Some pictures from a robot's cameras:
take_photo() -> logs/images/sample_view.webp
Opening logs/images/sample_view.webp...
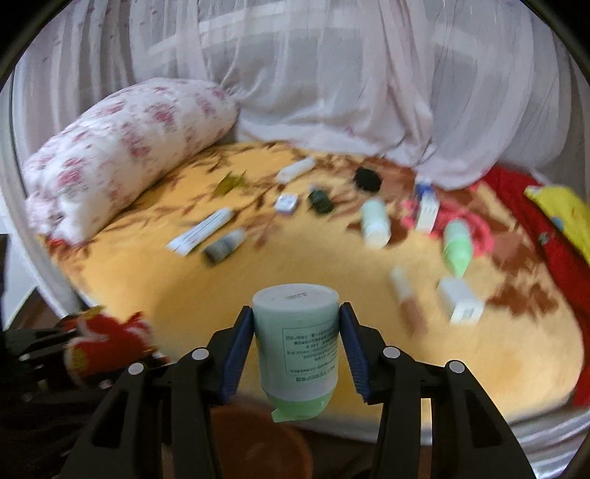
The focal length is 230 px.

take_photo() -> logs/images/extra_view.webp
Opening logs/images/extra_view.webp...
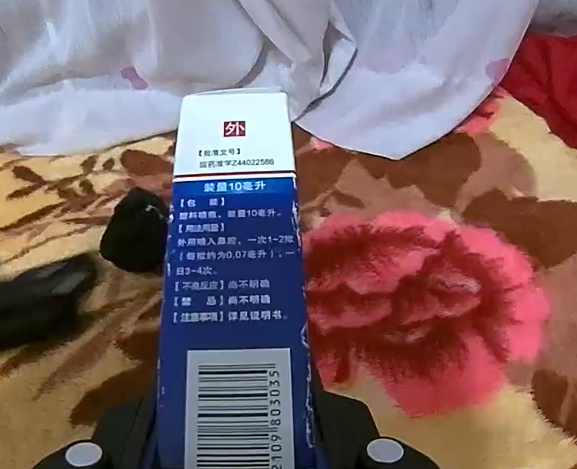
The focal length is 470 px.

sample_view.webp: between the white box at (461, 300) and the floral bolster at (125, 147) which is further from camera The floral bolster, it's more distant.
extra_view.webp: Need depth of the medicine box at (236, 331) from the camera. I'd say 9.3 cm.
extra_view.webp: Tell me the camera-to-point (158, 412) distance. Approximately 8.4 cm.
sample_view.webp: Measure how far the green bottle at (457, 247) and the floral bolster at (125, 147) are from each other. Around 59.9 cm, point to point.
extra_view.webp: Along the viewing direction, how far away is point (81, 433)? It's roughly 23.7 cm from the lens.
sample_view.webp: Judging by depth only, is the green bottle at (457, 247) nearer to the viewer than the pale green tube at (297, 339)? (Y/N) N
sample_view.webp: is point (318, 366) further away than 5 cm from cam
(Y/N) Y
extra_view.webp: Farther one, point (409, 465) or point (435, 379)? Point (435, 379), by depth.
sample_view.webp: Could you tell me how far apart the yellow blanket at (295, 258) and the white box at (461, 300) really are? ~18.9 cm
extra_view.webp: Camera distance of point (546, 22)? Somewhere near 43.0 cm.
